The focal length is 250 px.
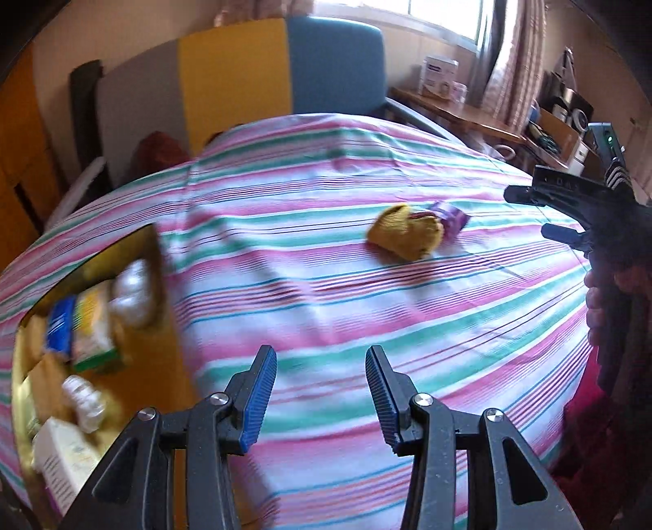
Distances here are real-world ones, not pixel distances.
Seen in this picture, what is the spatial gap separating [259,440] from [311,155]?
15.33 inches

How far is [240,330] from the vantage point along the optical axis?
0.203m

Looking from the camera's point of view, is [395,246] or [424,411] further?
[395,246]

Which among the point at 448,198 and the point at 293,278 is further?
the point at 448,198

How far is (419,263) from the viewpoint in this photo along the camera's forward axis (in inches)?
10.26

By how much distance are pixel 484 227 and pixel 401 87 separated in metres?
1.109

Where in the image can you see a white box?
[67,459]

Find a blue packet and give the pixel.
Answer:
(60, 326)

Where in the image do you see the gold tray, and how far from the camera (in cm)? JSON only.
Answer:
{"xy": [163, 367], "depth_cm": 17.8}

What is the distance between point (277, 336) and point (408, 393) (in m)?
0.139

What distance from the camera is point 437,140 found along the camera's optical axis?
0.456m

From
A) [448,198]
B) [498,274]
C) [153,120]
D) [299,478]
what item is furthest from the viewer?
[153,120]

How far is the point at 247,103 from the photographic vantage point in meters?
0.665

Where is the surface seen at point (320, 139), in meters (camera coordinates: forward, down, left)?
(0.371, -0.243, 0.001)

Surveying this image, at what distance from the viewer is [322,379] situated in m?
0.181

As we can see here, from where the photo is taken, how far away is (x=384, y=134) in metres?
0.398

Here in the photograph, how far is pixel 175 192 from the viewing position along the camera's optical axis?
332 mm

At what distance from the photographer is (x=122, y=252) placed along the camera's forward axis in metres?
0.206

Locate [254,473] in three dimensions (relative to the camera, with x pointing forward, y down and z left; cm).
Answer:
(13.3, 13.2, 4.6)

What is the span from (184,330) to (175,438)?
0.515 ft

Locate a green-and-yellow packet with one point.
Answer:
(96, 330)
